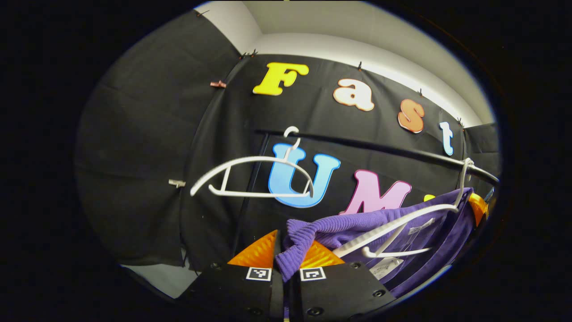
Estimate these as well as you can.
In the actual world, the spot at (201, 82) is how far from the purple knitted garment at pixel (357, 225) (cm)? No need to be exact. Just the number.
106

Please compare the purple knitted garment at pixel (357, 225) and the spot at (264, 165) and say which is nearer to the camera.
purple knitted garment at pixel (357, 225)

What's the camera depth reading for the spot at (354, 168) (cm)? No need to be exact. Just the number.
61

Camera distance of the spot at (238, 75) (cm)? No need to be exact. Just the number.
83

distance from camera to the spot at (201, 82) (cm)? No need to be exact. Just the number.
66

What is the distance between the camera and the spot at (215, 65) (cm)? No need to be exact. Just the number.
69

